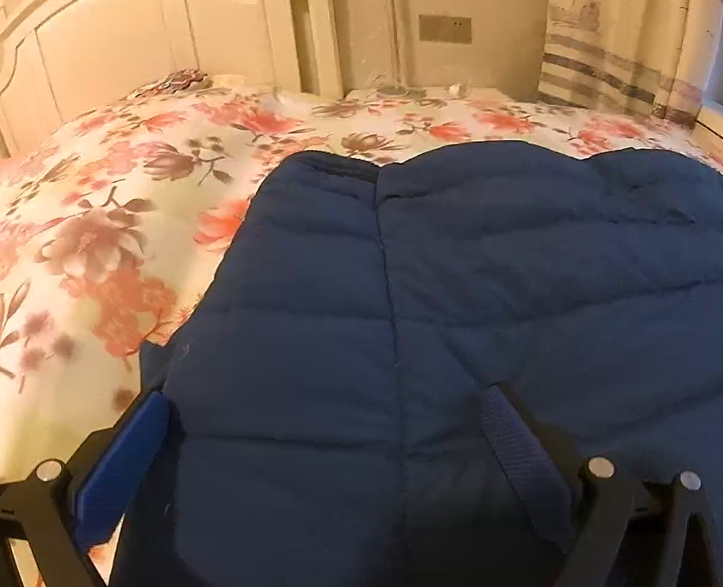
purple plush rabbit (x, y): Can't see any purple plush rabbit.
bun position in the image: Can't see any bun.
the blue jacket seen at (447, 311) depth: 130 millimeters.
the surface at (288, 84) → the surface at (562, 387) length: 1153 millimeters.
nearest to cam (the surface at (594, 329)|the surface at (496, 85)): The surface at (594, 329).
